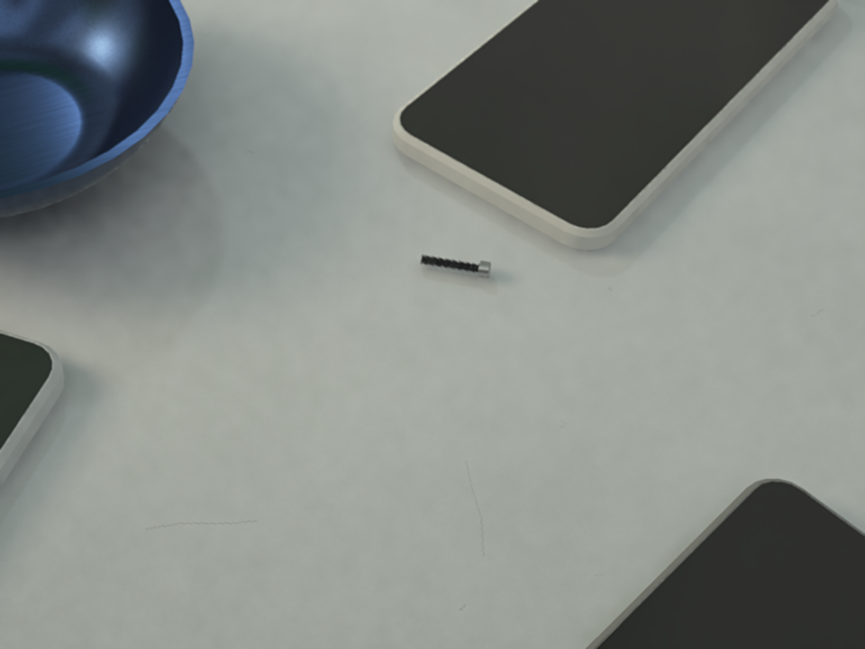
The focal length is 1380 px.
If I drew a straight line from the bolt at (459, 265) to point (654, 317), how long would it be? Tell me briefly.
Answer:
It's about 5.5 cm.
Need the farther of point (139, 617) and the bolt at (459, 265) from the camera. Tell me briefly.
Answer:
Probably the bolt at (459, 265).
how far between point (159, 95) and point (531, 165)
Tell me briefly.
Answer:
Roughly 10.8 cm.
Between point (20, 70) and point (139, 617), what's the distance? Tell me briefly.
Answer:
~19.0 cm
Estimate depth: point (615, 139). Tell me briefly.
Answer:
Close to 40.9 cm.
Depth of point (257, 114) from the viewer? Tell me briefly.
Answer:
Approximately 42.0 cm.
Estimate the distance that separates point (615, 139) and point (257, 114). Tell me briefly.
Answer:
Approximately 10.9 cm.
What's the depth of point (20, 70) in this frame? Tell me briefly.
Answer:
That's 41.9 cm.
